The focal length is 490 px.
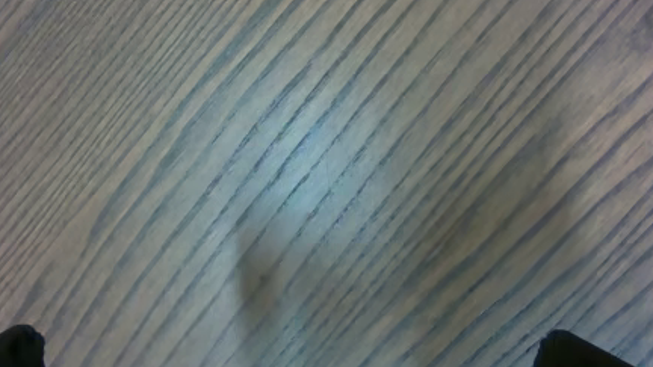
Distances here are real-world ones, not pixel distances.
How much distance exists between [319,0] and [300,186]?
0.076 m

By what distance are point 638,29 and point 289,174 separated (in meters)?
0.142

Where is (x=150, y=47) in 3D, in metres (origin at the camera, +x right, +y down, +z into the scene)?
(-0.076, -0.059, 0.206)

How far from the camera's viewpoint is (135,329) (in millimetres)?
206

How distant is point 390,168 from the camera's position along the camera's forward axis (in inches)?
7.66

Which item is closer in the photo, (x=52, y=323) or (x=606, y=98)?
(x=606, y=98)

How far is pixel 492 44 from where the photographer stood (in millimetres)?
191

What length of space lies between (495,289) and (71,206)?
18.0 cm

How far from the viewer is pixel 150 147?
0.206 metres

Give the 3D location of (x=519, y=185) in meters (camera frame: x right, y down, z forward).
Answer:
(0.073, 0.001, 0.189)

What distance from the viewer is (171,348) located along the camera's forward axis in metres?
0.204

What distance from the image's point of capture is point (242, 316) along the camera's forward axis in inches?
7.90

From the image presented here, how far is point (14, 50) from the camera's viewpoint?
0.214 m

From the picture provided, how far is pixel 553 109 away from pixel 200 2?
14.8 centimetres

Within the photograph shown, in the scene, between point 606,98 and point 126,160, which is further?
point 126,160

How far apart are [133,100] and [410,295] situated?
0.141 metres

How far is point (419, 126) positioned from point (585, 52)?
0.067m

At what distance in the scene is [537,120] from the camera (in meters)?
0.189

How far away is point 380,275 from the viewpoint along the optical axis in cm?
19.5

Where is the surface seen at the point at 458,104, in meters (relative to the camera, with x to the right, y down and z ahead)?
(0.051, -0.030, 0.192)
